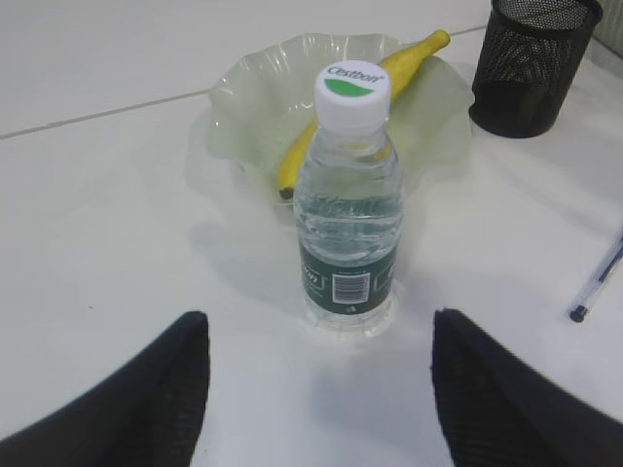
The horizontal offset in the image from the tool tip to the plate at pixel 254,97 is 56 mm left.
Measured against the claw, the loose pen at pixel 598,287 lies right.
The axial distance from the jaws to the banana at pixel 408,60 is 331 mm.
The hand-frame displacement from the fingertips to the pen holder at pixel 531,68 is 170 mm right, 45 mm up and 301 mm forward.
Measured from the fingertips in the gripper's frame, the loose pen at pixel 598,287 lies 193 mm right, 91 mm down and 192 mm forward.
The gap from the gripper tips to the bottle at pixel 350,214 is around 118 mm.
